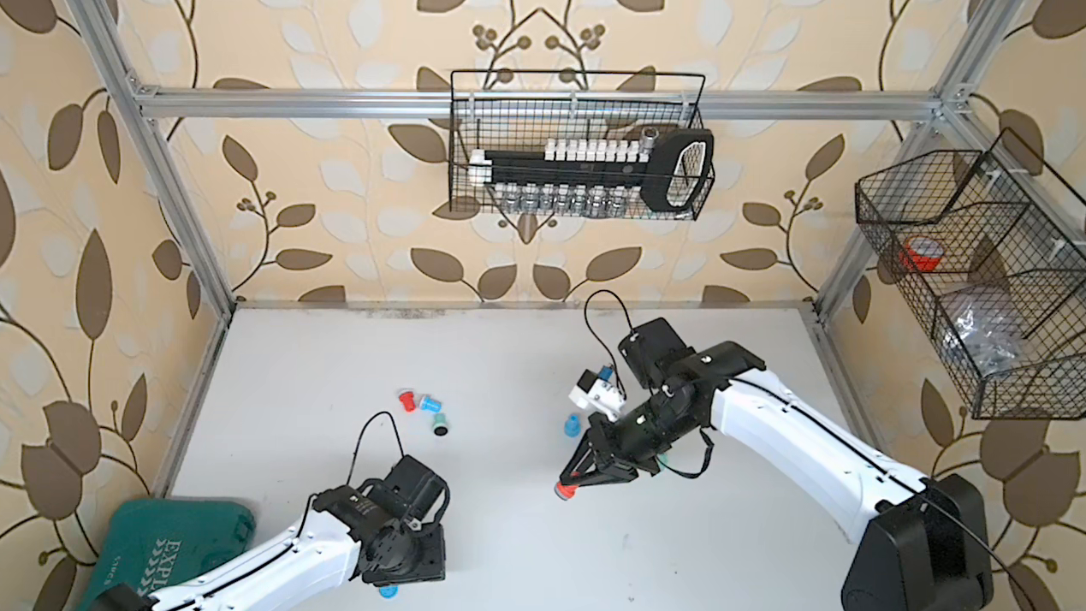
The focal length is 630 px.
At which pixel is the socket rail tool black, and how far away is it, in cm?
(673, 167), 84.5 cm
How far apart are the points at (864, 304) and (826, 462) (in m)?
0.787
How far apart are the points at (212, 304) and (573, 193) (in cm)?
75.3
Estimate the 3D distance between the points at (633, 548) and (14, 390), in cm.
82.0
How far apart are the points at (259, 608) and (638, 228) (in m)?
0.893
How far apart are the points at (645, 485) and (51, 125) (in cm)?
86.6
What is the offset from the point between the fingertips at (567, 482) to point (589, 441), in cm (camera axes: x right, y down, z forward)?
2.2, -5.5, -3.4
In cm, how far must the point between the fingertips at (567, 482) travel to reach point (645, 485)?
9.6
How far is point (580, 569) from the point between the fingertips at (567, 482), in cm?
18.7
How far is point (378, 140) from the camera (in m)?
0.993
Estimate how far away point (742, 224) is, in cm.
111.8
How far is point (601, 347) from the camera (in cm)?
81.7
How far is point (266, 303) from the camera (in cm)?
125.1
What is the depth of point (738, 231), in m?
1.123
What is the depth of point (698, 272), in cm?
120.1
